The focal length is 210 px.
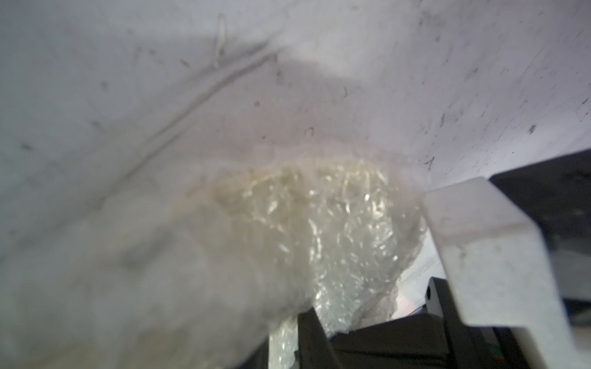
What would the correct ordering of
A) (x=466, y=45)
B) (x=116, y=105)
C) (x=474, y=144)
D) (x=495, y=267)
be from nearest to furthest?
1. (x=116, y=105)
2. (x=495, y=267)
3. (x=466, y=45)
4. (x=474, y=144)

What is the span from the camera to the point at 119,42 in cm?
4.0

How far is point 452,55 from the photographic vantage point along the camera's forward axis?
3.35 inches

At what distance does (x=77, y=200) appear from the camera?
0.162 ft

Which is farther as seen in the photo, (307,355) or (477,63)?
(477,63)

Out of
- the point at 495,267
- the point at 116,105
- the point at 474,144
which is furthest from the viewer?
the point at 474,144

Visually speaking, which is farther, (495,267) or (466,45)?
(466,45)

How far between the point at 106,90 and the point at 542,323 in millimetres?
121

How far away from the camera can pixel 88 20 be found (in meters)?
0.037

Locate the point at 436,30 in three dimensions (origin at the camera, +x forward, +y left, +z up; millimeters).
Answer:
(75, -48, 49)

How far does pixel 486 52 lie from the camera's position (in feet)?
0.308

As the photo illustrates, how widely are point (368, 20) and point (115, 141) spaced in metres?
0.072

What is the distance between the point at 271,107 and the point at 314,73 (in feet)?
0.051

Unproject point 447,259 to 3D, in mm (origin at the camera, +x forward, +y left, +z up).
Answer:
(70, -49, -23)

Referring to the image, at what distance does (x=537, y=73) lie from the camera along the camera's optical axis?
12.4 cm

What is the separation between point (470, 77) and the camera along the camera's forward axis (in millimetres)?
98

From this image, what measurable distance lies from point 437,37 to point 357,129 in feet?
0.131

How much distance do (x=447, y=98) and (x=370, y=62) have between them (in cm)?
5.2

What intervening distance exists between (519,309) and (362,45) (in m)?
0.084

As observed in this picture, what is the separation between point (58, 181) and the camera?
0.046 metres

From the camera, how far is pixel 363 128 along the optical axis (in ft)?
0.266

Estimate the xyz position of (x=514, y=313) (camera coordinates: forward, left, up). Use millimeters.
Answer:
(64, -63, -35)

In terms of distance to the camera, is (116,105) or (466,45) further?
(466,45)
